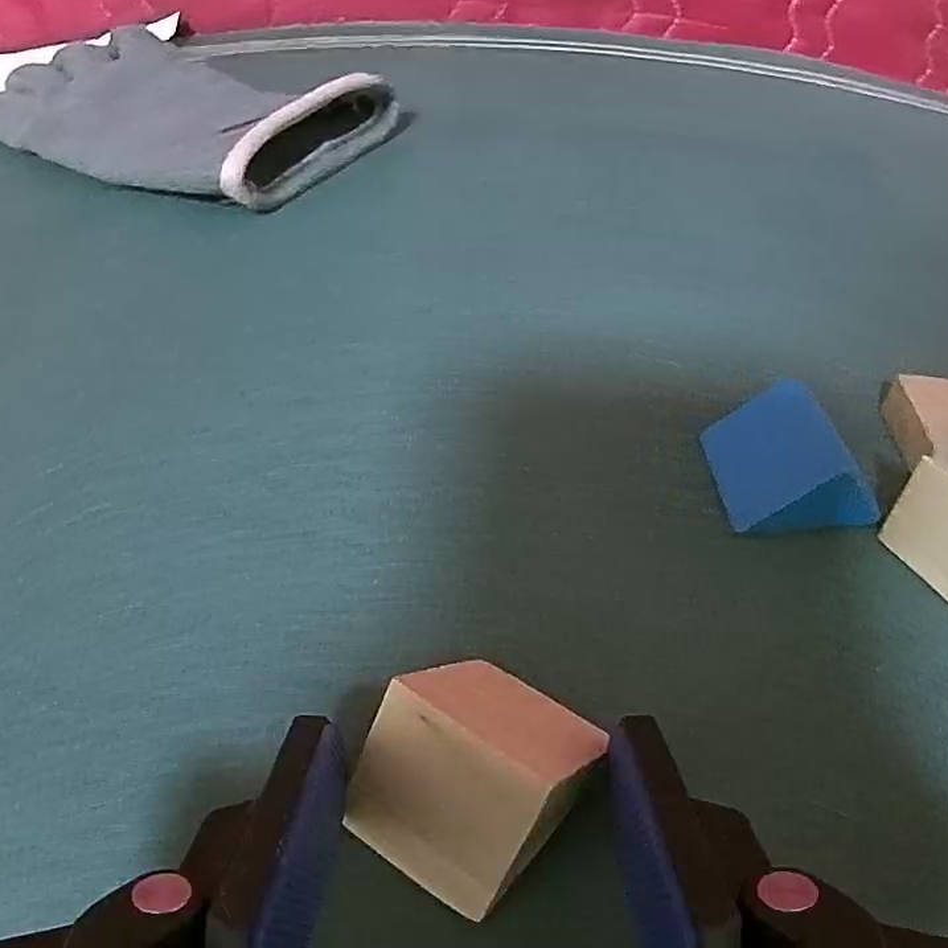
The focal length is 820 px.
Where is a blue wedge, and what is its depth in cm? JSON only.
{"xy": [782, 460], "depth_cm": 16.4}
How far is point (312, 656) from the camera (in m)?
0.14
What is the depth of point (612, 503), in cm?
17.1
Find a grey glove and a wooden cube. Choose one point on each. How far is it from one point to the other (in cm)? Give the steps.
Grey glove: pixel (200, 130), depth ≈ 25.1 cm
Wooden cube: pixel (477, 787), depth ≈ 11.2 cm
Difference in the image plane ≈ 20.2 cm
Depth difference = 25.1 - 11.2 = 13.9 cm
Distance = √(difference in the image plane² + depth difference²) = √(20.2² + 13.9²) = 24.5 cm
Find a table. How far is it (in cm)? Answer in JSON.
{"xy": [81, 520], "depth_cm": 16.1}
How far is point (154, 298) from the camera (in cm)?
21.3
